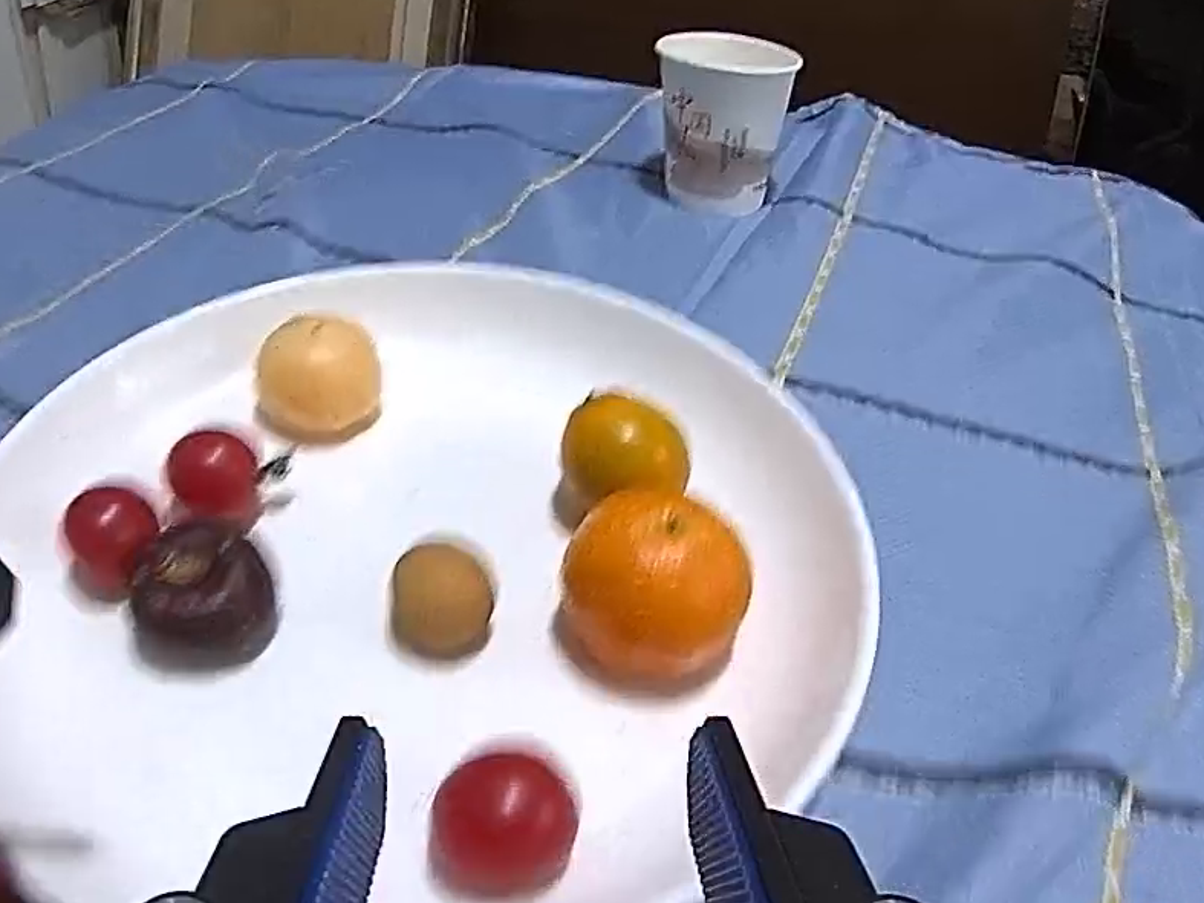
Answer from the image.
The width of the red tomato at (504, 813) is 30 millimeters.
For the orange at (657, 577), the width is 46 millimeters.
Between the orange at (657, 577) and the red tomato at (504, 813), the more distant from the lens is the orange.
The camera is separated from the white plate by 214 millimeters.
